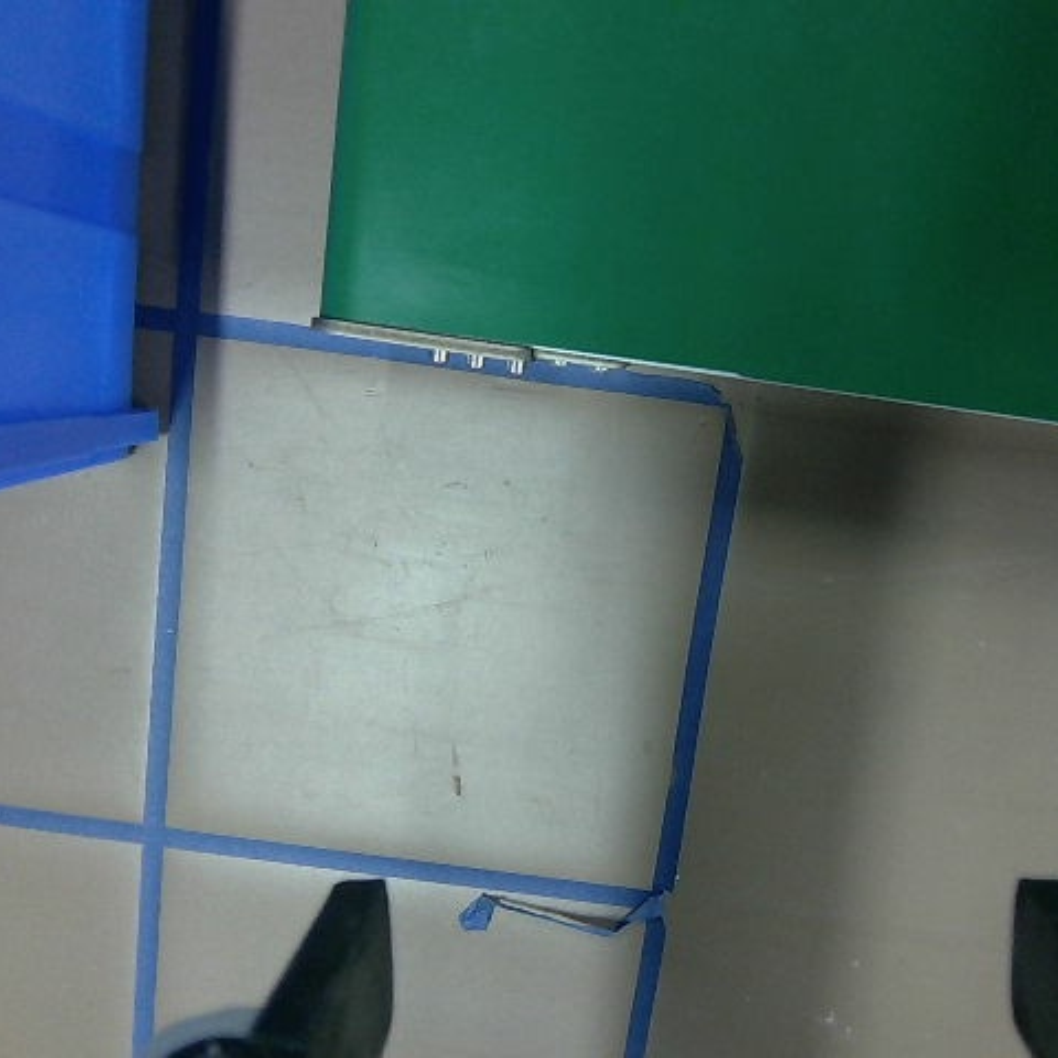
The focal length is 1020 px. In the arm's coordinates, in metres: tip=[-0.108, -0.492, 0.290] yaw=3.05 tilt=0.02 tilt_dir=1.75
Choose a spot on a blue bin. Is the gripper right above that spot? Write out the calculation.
Blue bin: pixel (31, 82)
Going straight down, the gripper lands at: (661, 575)
Error right in the image ≈ -0.208 m
Error up in the image ≈ 0.188 m
Image right, in the arm's axes = (cos(yaw), sin(yaw)) = (cos(3.05), sin(3.05)) = (-0.996, 0.091)
Image up, in the arm's axes = (-sin(yaw), cos(yaw)) = (-0.091, -0.996)
Move = error right × image right + error up × image up = -0.208 × (-0.996, 0.091) + 0.188 × (-0.091, -0.996) = (0.190, -0.206) m
Target = tip + move = (-0.108, -0.492) + (0.190, -0.206) = (0.082, -0.698) m
Length of the move = √(0.190² + (-0.206)²) = 0.280 m
Lined up (within 0.02 m)? 0.280 ≥ 0.02, so no
